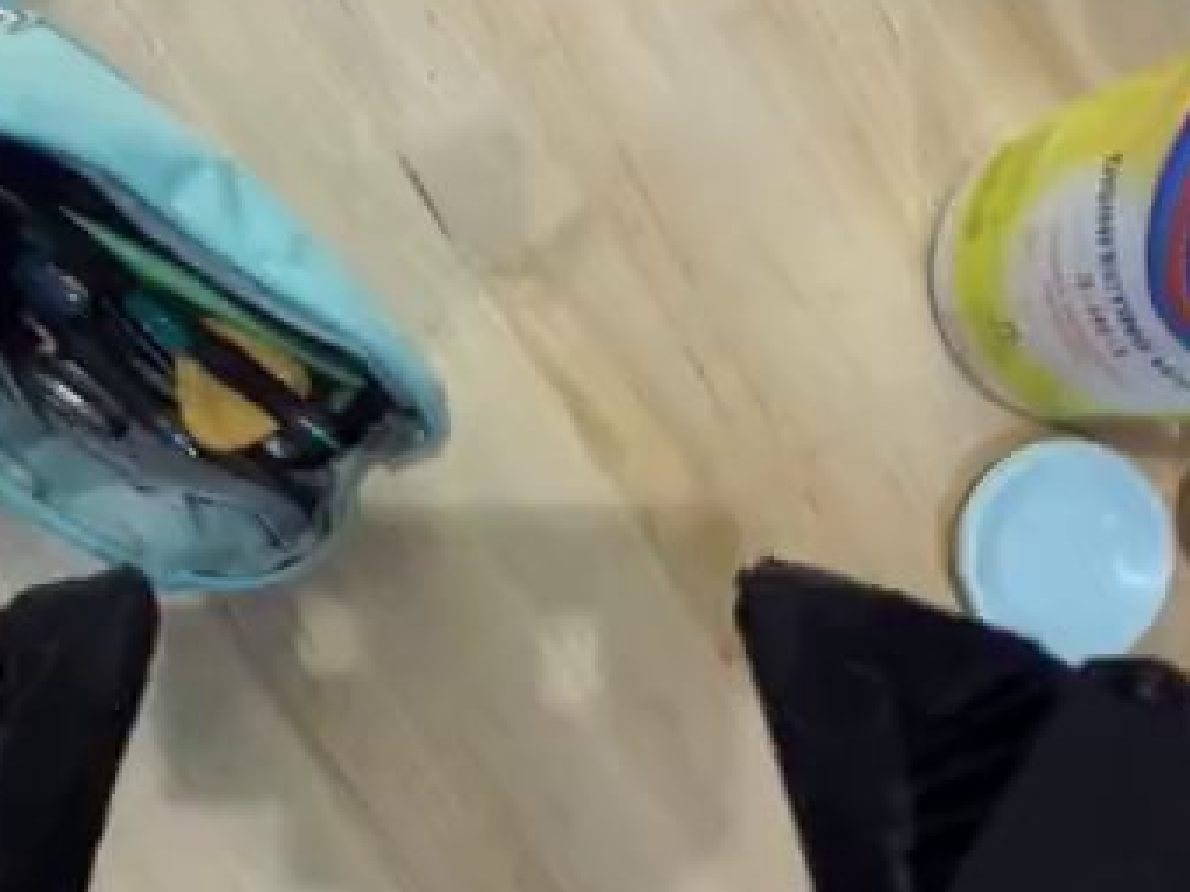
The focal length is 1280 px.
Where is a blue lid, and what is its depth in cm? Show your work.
Position in the image: (1065, 515)
Edge pixels: (972, 499), (1168, 593)
Size in pixels = sqrt((1168 - 972)^2 + (593 - 499)^2) = 217 px
Actual size ≈ 7.8 cm
Distance = focal length * actual size / size in pixels = 1280 * 7.8 / 217 = 46.0 cm
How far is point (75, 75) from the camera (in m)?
0.348
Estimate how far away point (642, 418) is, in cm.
43.9
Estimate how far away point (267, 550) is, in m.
0.366
